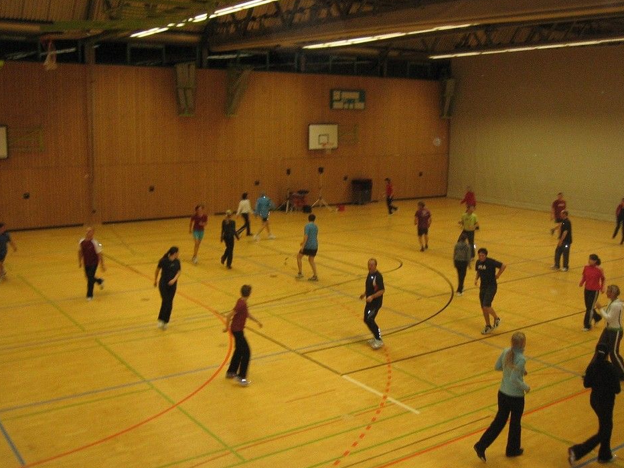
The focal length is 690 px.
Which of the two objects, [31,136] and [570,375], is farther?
[31,136]

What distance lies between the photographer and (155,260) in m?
20.2

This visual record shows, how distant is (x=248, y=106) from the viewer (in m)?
29.3

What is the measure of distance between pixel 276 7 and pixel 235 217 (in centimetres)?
830

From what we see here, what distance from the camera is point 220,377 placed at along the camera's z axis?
36.7ft

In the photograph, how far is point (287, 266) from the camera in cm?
1943

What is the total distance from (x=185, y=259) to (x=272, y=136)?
11429 mm

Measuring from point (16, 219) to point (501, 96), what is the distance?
22.5m

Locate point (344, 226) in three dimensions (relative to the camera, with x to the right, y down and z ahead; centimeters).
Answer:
(124, -28, 2652)

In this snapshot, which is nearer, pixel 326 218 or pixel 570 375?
pixel 570 375

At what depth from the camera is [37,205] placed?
2495cm

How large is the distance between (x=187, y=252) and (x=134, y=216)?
6926 millimetres

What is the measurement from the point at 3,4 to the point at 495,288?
18.1 m

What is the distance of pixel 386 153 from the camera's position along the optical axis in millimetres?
34015

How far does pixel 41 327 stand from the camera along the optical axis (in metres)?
13.7

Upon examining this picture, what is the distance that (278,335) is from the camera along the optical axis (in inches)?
527

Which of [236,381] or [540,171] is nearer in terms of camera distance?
[236,381]

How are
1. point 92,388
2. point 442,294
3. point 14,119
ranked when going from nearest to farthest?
point 92,388 < point 442,294 < point 14,119

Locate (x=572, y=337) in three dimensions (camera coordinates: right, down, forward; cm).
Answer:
(510, 204, 1356)

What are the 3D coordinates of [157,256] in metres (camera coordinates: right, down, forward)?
(-4.60, 0.68, 20.64)

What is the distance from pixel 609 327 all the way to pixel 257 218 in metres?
19.3

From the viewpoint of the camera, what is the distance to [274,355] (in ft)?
40.2

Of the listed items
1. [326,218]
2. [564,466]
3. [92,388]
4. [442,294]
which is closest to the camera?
[564,466]
